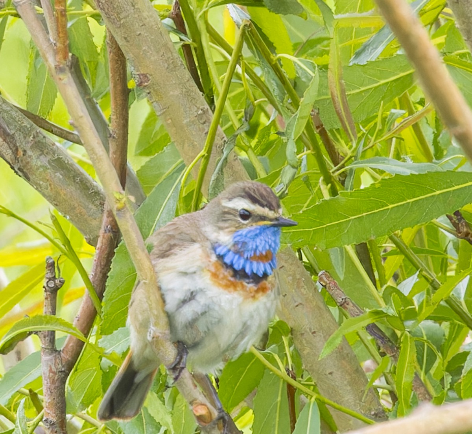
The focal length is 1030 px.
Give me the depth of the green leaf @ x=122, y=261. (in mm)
477 mm, roughly.
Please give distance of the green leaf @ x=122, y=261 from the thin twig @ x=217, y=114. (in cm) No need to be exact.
Approximately 8 cm.
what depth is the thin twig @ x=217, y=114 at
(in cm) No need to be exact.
47 cm from the camera.
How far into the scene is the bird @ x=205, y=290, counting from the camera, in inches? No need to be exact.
About 19 in.
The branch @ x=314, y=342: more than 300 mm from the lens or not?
yes
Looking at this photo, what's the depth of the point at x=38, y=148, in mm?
Close to 536 mm.
